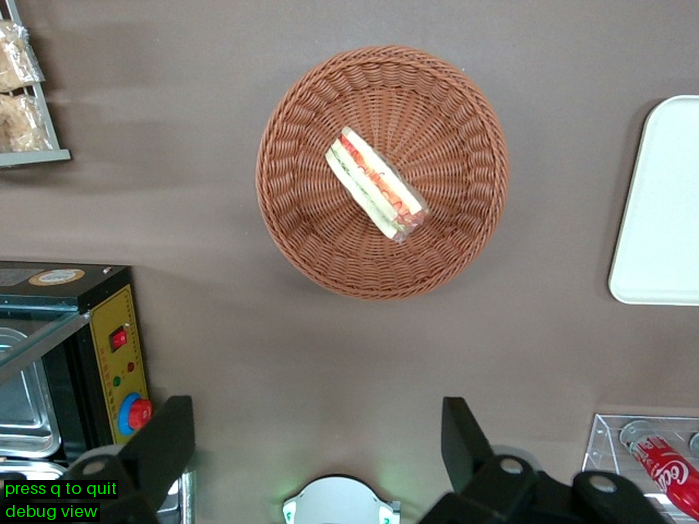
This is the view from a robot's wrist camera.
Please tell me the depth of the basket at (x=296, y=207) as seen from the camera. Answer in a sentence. It's about 0.549 metres away.
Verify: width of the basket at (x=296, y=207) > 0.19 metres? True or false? true
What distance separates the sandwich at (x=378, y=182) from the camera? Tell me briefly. Approximately 0.454 metres.
